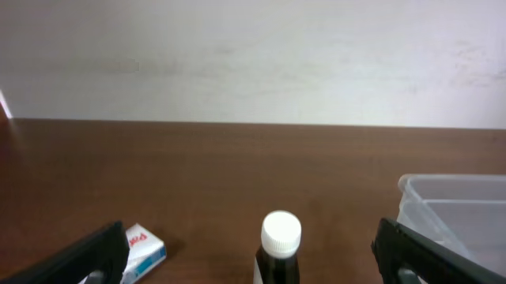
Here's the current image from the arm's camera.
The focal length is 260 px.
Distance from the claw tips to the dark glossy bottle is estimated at 11 centimetres.
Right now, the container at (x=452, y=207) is 31 centimetres from the gripper tips.
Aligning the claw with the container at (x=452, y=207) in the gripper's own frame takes 23 centimetres right and 13 centimetres down.
